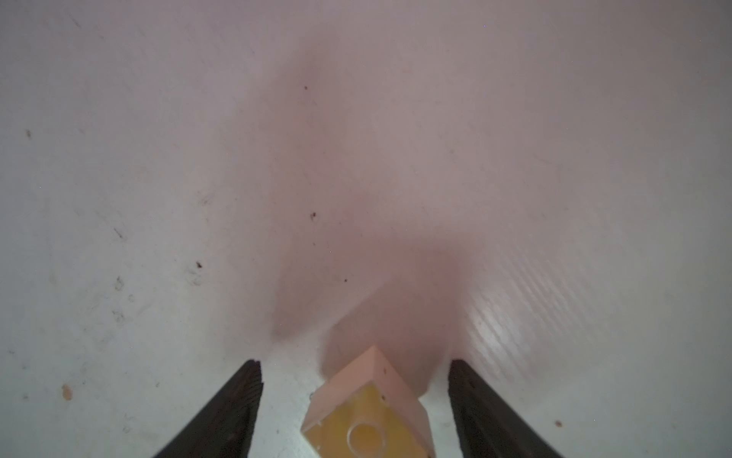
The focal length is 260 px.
how far is the single white brick at x=368, y=400 off the gripper centerline, left or right, in millimetres? Roughly is fine. Format: JSON Positive means right.
Answer:
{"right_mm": 7}
